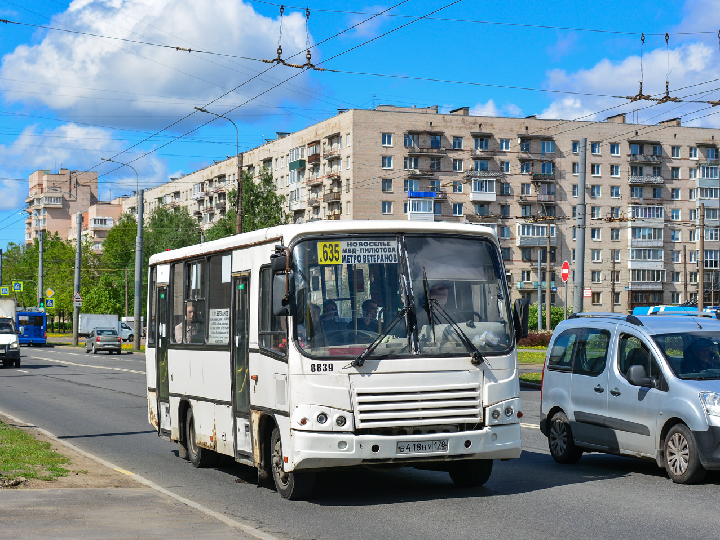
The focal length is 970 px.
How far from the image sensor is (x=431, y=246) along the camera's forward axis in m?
9.29

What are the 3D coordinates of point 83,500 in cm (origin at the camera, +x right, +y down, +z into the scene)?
(-244, 204, 861)

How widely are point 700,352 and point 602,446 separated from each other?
1.62 meters

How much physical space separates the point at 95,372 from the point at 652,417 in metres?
27.0

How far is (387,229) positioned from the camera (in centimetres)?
918

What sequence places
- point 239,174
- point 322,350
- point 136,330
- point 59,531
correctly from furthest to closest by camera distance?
point 136,330 > point 239,174 > point 322,350 > point 59,531

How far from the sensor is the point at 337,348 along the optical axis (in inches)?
341

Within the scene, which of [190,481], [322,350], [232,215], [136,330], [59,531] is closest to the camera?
[59,531]

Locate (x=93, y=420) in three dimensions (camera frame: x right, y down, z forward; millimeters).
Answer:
(-4803, 2717, 17582)

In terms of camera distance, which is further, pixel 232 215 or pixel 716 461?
pixel 232 215

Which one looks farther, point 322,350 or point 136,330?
point 136,330

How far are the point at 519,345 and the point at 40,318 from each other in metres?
34.3

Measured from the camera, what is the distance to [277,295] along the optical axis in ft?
29.1

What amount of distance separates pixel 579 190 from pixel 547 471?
53.8 ft

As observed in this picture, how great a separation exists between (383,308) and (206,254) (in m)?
3.18

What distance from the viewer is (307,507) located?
343 inches

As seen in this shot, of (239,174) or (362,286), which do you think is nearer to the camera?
(362,286)

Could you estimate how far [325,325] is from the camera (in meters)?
8.77

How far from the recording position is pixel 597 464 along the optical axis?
11.5m

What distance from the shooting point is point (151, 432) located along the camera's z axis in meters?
15.7

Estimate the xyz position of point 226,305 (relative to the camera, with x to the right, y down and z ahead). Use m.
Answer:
(-1.44, 0.39, 10.57)

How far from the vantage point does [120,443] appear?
559 inches

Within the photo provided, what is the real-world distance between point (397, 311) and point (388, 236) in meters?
0.77
